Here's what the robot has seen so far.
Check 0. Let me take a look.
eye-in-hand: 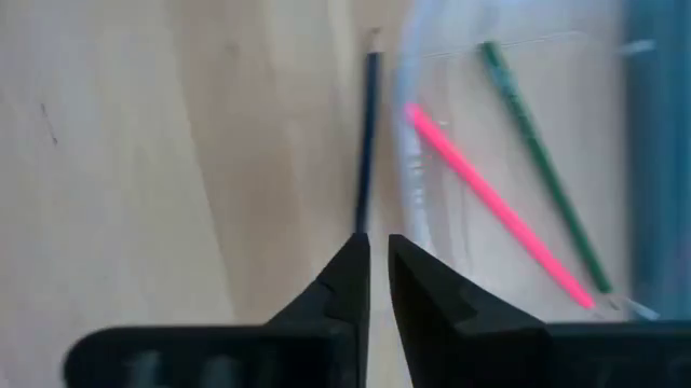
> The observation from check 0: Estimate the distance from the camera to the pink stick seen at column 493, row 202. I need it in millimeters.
199
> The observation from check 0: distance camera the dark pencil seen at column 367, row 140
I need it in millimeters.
192
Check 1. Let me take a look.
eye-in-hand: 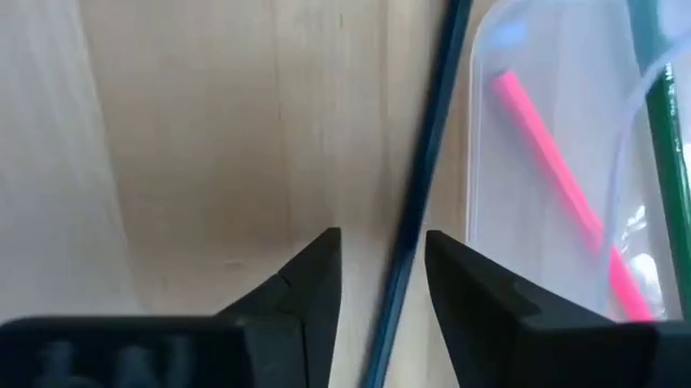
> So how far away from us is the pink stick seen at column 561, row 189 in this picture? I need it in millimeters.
128
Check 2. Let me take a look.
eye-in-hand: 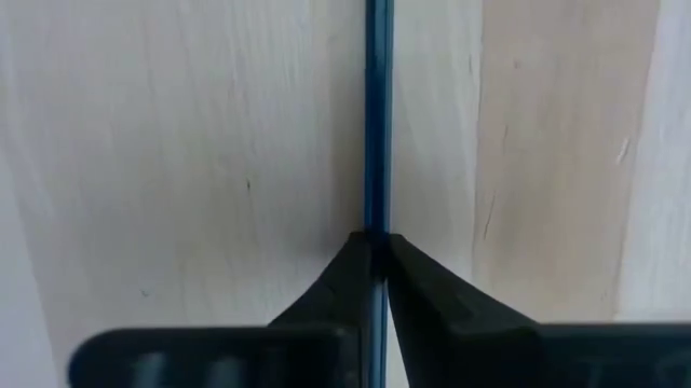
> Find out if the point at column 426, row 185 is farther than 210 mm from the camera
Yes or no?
no
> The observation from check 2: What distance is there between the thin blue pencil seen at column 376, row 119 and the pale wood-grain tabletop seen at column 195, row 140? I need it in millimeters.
48
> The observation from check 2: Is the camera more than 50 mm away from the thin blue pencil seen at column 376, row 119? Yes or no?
yes
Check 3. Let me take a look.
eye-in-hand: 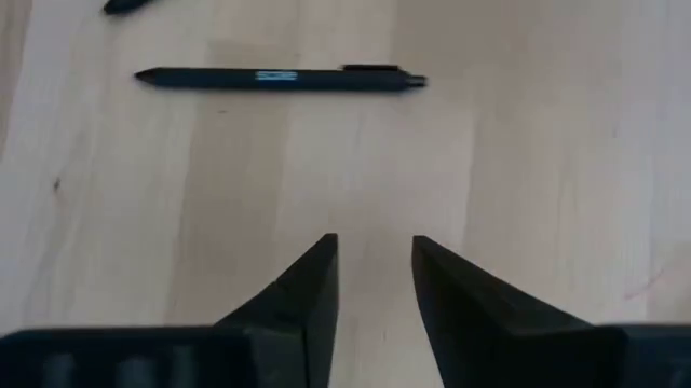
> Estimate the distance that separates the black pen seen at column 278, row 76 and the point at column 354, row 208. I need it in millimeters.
75
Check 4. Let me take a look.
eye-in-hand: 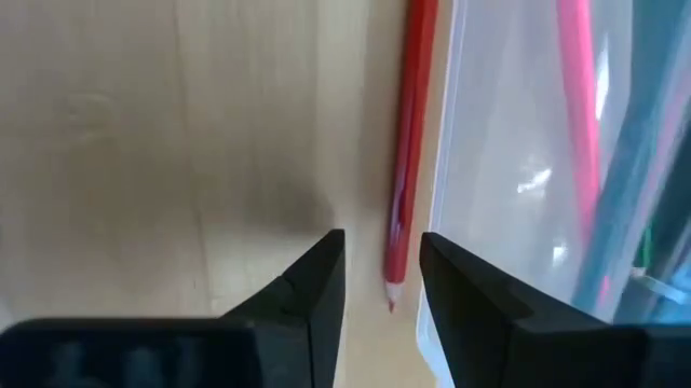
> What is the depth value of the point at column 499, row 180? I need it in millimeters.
139
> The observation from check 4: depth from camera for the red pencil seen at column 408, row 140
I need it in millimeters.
109
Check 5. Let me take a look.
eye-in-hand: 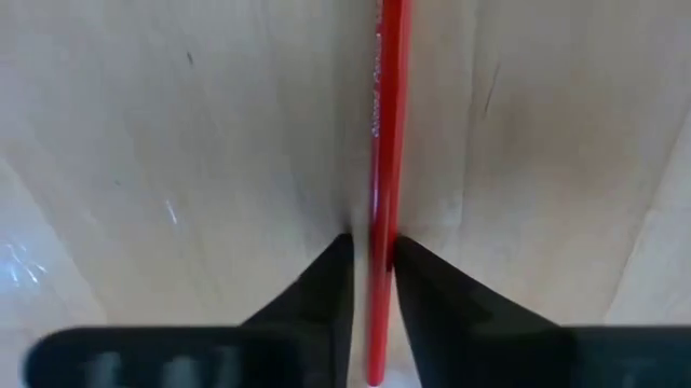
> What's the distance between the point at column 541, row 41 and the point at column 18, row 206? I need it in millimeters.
156
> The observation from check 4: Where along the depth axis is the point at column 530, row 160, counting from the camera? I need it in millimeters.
141
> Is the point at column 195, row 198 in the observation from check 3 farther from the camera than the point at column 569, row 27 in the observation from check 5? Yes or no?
yes
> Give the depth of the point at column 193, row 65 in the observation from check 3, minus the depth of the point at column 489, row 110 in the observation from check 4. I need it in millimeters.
53
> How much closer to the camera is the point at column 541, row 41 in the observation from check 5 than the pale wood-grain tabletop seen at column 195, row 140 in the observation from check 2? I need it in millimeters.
21
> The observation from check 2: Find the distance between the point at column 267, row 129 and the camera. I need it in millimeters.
92
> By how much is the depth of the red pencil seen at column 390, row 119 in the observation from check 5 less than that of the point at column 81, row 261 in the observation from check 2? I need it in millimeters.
20
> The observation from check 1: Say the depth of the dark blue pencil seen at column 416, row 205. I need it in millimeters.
117
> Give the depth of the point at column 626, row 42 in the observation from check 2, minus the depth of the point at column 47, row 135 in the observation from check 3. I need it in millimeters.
-85
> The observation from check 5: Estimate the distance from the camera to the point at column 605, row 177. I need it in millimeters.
85
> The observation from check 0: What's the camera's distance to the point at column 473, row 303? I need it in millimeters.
64
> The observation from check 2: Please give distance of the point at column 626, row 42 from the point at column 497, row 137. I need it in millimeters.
39
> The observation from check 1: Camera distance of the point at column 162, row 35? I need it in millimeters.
90
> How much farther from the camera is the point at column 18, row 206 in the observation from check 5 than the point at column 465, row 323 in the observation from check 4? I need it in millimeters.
37
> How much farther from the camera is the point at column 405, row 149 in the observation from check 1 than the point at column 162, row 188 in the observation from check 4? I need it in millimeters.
23
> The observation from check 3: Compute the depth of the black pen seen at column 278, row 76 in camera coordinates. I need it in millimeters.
172
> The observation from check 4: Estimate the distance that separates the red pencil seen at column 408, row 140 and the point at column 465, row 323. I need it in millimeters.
56
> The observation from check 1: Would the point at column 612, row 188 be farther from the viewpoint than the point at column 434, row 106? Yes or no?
yes
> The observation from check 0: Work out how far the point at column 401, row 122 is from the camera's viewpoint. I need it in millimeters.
191
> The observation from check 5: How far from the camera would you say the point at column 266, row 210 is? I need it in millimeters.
102
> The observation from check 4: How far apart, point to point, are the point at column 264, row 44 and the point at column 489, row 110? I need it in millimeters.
81
